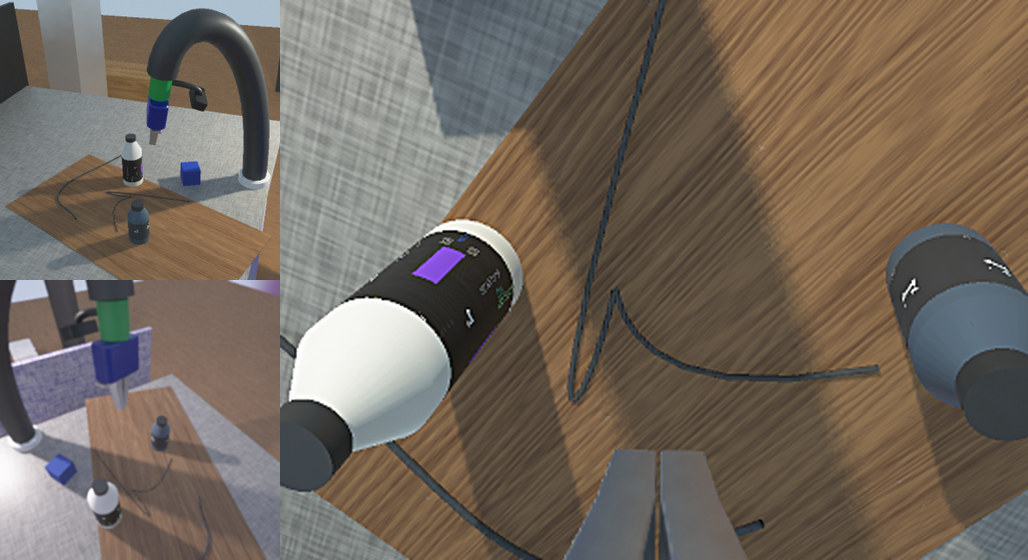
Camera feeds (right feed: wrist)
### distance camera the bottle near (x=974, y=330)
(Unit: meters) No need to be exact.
Around 0.26 meters.

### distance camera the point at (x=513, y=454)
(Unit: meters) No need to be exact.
Around 0.43 meters.

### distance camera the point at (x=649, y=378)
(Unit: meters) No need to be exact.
Around 0.39 meters.

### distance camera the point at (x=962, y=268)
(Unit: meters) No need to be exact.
Around 0.28 meters.

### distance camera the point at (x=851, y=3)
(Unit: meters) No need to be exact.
Around 0.29 meters.

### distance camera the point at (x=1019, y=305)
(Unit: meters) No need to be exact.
Around 0.26 meters.

